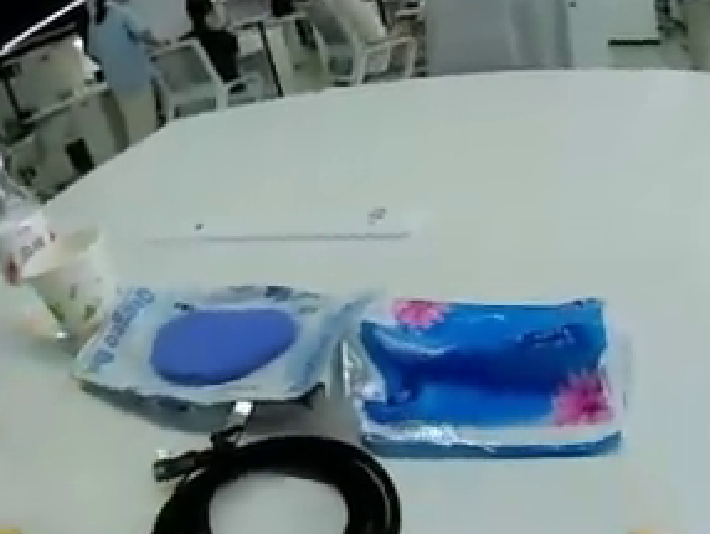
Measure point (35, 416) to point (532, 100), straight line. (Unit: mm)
711 millimeters
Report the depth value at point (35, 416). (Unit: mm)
319 millimeters
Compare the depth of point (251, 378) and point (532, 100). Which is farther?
point (532, 100)
